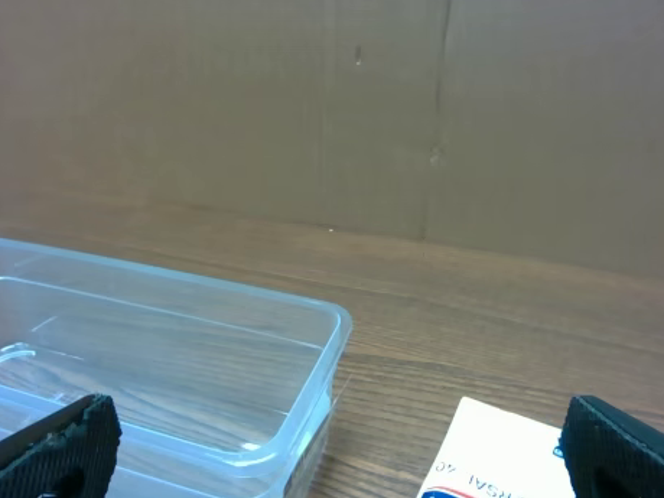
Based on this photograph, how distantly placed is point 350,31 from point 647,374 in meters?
0.469

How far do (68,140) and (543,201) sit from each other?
2.401 ft

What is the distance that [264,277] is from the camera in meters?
0.534

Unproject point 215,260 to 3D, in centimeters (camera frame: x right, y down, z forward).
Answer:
(-14.2, 1.4, 57.3)

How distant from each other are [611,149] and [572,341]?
22.7cm

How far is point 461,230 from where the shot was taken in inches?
23.96

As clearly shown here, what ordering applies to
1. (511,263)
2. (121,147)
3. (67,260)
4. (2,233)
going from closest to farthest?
(67,260) < (511,263) < (2,233) < (121,147)

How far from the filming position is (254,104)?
2.077 feet

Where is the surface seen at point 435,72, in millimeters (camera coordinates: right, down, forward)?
(119, -204, 541)

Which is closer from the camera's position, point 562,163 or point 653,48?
point 653,48

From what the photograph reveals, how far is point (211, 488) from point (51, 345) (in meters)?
0.283

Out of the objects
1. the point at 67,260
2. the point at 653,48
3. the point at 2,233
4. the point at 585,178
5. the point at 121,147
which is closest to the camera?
the point at 67,260

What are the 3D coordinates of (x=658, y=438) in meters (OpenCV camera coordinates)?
(0.050, 0.029, 0.071)

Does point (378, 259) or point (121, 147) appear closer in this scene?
point (378, 259)

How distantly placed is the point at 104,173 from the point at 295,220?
13.59 inches

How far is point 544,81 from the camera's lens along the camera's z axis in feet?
1.665

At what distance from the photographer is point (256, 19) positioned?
1.917ft

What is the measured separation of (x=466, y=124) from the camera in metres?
0.553

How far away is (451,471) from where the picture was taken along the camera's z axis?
0.260 meters

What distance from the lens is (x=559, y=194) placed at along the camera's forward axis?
0.550 meters

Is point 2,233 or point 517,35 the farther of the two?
point 2,233

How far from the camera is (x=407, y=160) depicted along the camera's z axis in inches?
23.41

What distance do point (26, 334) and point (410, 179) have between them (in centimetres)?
44.9
